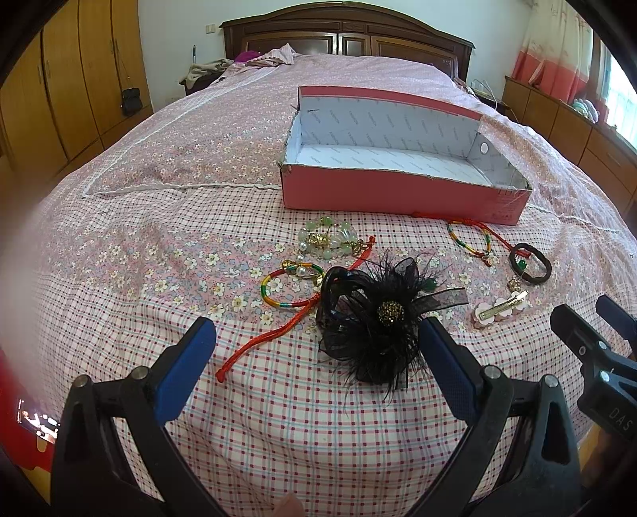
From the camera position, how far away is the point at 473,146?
29.3 centimetres

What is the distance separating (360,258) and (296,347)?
8.3 centimetres

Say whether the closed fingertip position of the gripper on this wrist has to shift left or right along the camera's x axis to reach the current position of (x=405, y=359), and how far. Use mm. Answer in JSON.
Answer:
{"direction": "right", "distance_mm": 48}

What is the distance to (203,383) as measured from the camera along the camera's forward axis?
116mm

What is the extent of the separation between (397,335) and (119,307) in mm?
211

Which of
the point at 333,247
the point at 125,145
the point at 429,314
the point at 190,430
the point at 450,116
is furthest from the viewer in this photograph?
the point at 125,145

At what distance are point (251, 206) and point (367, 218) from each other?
11.1 centimetres

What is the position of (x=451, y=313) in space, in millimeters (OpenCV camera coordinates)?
(96, 41, 149)

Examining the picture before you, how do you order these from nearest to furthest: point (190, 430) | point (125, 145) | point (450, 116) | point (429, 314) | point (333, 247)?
point (190, 430), point (429, 314), point (333, 247), point (450, 116), point (125, 145)

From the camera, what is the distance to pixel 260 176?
263mm

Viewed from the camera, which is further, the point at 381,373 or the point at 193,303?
the point at 193,303

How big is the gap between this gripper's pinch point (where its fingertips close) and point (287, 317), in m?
0.028

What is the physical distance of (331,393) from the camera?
0.119 m

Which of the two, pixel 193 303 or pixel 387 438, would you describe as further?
pixel 193 303

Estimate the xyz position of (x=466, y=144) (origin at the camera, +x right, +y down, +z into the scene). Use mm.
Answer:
(232, -169, 294)

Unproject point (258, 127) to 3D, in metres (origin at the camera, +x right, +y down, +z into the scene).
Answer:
(-0.096, -0.217, 0.369)

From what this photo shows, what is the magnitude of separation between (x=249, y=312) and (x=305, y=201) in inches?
4.37

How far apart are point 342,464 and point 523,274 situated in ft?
0.683

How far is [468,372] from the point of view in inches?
2.48

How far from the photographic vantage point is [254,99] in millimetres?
562

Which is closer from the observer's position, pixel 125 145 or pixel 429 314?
pixel 429 314

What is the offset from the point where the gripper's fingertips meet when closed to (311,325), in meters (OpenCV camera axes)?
(-0.002, 0.010, 0.019)

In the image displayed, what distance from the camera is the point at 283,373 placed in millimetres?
124

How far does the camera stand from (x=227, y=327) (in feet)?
0.462

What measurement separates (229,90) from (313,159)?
2.392ft

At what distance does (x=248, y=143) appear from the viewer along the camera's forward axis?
12.80 inches

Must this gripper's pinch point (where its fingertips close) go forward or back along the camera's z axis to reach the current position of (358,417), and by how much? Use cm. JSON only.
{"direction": "back", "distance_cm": 2.2}
